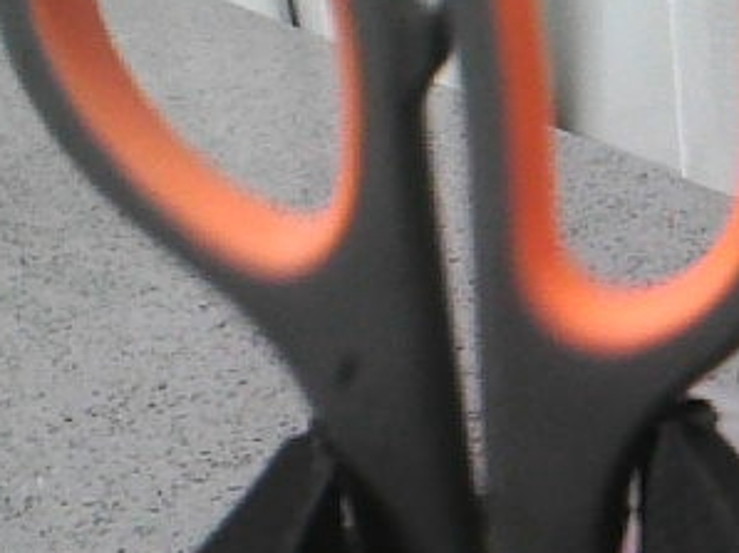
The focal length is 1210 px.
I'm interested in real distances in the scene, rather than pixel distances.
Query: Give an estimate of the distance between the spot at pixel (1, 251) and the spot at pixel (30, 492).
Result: roughly 0.144 meters
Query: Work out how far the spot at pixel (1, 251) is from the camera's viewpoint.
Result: roughly 0.464 meters
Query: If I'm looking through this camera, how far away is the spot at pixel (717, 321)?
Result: roughly 0.101 meters
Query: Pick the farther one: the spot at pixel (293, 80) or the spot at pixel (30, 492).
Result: the spot at pixel (293, 80)
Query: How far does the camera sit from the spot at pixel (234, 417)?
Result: roughly 0.359 meters
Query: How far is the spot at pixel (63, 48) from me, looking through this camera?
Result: roughly 0.105 meters
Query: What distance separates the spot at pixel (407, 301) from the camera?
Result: roughly 0.100 meters
